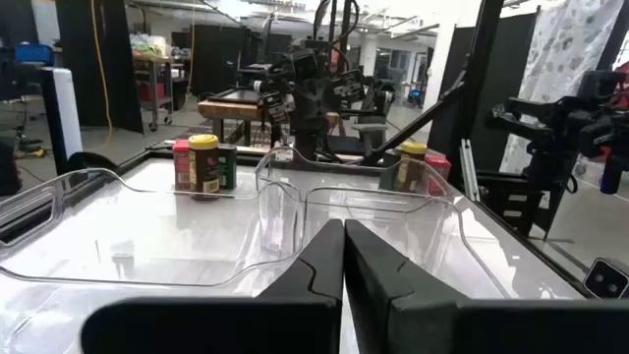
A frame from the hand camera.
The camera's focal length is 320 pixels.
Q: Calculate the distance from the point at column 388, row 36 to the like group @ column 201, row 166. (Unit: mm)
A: 4245
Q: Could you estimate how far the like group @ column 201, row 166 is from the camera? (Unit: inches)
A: 20.6
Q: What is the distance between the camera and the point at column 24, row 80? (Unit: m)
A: 3.644
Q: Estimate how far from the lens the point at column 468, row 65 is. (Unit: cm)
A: 67.5
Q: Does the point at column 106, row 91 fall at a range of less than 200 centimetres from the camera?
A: No.
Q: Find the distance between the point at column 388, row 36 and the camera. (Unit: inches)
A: 164.1
